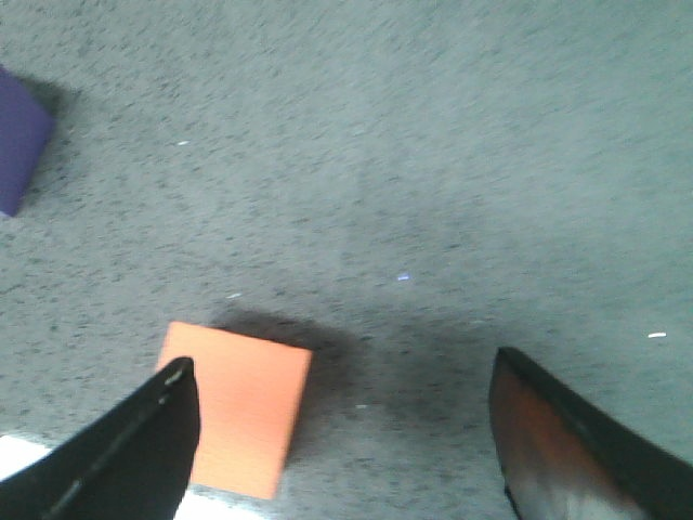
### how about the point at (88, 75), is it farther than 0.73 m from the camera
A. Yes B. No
B

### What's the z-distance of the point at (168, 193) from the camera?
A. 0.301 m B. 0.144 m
A

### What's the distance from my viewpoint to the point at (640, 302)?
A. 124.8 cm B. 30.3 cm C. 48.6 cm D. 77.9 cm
B

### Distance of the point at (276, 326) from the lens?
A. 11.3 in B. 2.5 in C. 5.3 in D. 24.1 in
A

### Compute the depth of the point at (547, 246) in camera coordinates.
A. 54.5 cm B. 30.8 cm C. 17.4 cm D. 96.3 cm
B

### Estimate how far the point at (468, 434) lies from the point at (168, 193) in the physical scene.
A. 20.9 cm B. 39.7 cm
A

